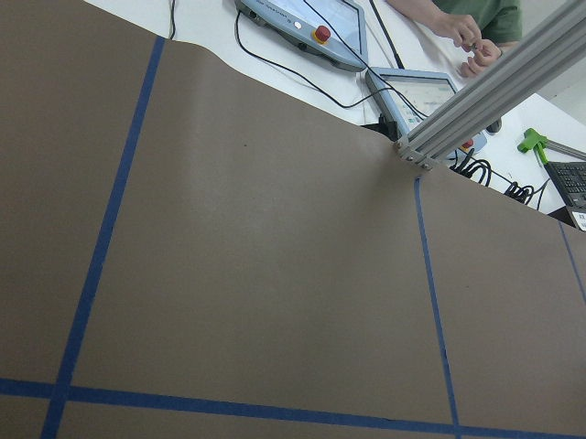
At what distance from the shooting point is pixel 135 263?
36.6 centimetres

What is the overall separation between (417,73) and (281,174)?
0.612 meters

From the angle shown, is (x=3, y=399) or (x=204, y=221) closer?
(x=3, y=399)

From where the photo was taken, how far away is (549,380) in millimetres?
596

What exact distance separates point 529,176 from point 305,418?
39.07 inches

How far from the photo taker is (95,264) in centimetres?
34.9

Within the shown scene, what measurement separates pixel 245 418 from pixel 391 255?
0.903ft

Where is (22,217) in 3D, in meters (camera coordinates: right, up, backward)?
(-0.214, 0.004, -0.336)

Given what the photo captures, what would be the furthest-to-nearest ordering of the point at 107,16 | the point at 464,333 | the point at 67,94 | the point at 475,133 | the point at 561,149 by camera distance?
the point at 561,149, the point at 475,133, the point at 464,333, the point at 107,16, the point at 67,94

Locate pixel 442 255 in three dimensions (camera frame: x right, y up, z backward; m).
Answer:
(0.209, -0.047, -0.596)

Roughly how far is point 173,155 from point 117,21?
7.12 inches

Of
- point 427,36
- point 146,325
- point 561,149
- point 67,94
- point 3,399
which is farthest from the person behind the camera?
point 561,149

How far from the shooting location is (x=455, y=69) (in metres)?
1.176

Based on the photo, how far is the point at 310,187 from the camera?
52.0cm

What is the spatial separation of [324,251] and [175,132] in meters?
0.208

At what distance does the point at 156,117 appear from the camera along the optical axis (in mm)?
446

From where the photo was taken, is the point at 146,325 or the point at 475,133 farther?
the point at 475,133

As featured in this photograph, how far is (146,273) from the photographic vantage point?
367 mm

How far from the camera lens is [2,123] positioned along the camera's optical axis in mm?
360

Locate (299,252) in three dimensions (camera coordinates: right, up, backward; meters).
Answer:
(0.007, -0.034, -0.466)

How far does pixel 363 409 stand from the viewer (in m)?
0.419

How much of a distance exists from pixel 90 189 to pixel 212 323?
16.0 centimetres
